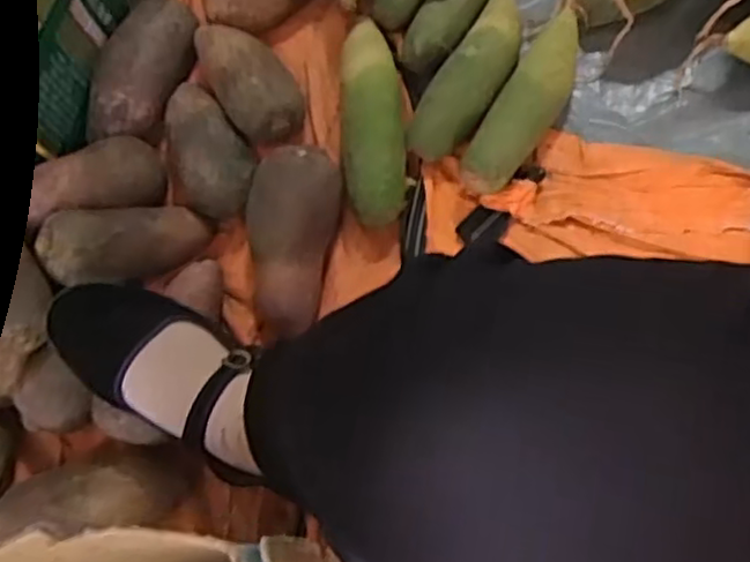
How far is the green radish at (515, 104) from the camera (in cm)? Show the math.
Edges: (575, 12), (470, 190)
True size ≈ 19.7 cm
Size in the image = sqrt((575 - 470)^2 + (190 - 12)^2) = 207 px
Focal length ≈ 750 px
Depth = focal length * true size / size in the image = 750 * 19.7 / 207 = 71.4 cm
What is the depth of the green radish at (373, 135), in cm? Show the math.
Edges: (372, 21), (372, 227)
True size ≈ 19.4 cm
Size in the image = 227 - 21 = 206 px
Depth = focal length * true size / size in the image = 750 * 19.4 / 206 = 70.6 cm
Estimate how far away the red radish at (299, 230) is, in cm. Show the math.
Edges: (307, 146), (269, 336)
True size ≈ 16.8 cm
Size in the image = sqrt((307 - 269)^2 + (336 - 146)^2) = 194 px
Depth = focal length * true size / size in the image = 750 * 16.8 / 194 = 64.9 cm
